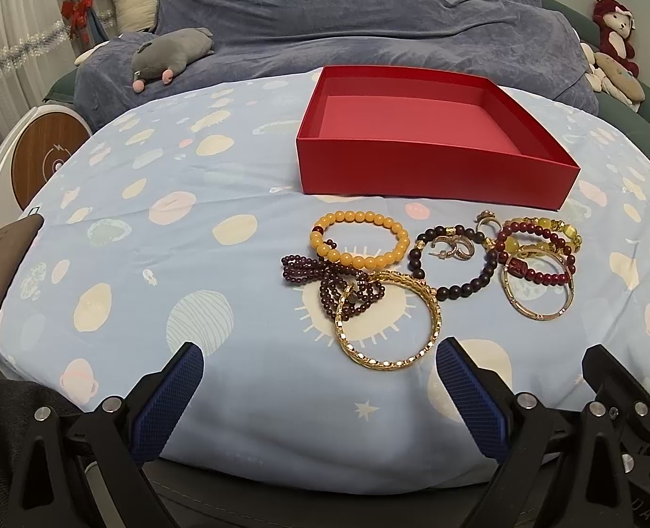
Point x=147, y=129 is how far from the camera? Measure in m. Roughly 0.384 meters from the viewpoint.
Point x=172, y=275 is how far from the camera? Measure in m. Roughly 0.188 meters from the viewpoint.
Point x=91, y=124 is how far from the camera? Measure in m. Roughly 0.828 meters from the viewpoint.
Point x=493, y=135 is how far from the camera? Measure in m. Roughly 0.288 meters from the viewpoint.
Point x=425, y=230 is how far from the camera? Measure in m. Roughly 0.199 meters from the viewpoint.
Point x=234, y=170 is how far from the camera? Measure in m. Roughly 0.262 meters from the viewpoint.
